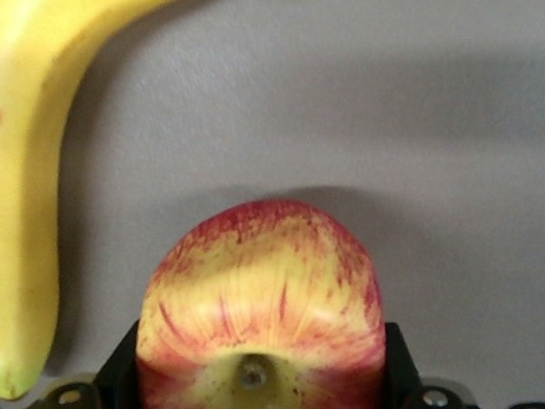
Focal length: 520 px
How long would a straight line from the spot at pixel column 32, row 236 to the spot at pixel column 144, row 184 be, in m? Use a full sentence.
A string stretched from the spot at pixel column 32, row 236 to the spot at pixel column 144, row 184 would measure 0.041 meters.

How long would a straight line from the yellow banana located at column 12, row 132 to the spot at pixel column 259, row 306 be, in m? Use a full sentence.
A string stretched from the yellow banana located at column 12, row 132 to the spot at pixel column 259, row 306 would measure 0.098 meters.

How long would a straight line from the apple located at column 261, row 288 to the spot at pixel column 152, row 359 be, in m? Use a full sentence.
A string stretched from the apple located at column 261, row 288 to the spot at pixel column 152, row 359 would measure 0.031 meters.

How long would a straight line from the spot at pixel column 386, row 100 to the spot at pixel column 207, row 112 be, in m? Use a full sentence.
A string stretched from the spot at pixel column 386, row 100 to the spot at pixel column 207, row 112 would measure 0.063 meters.

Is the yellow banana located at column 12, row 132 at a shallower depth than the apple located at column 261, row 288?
no

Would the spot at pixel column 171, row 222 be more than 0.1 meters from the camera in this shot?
yes

